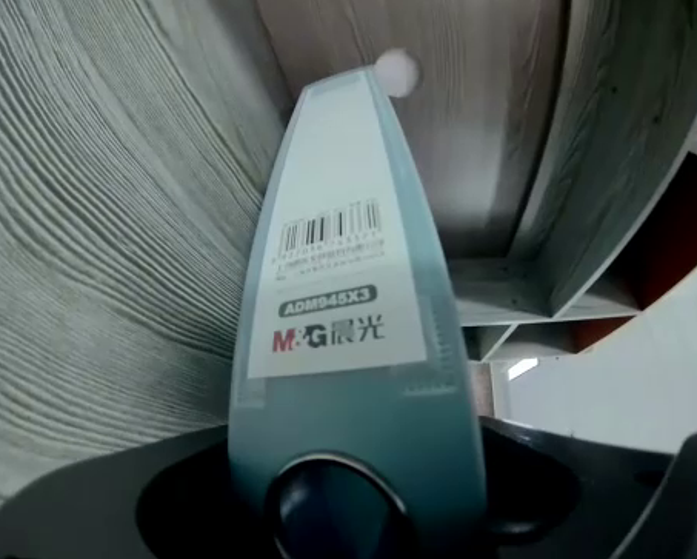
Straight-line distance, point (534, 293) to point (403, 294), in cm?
37.1 cm
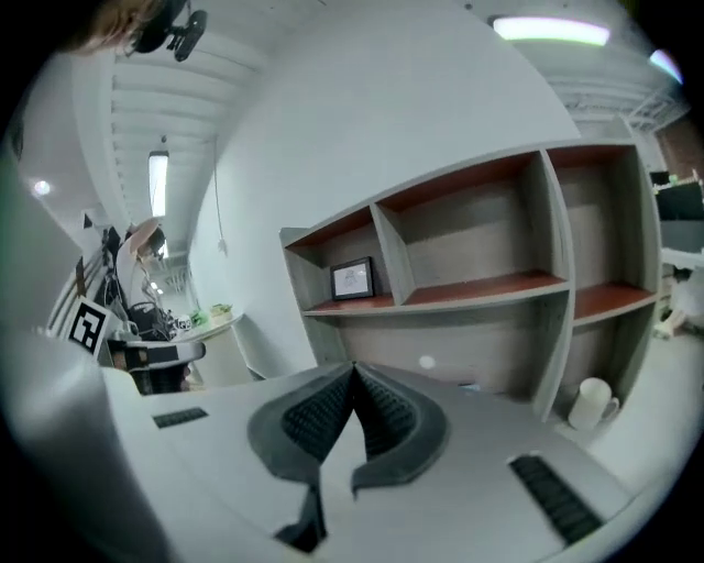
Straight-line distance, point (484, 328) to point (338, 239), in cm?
47.9 cm
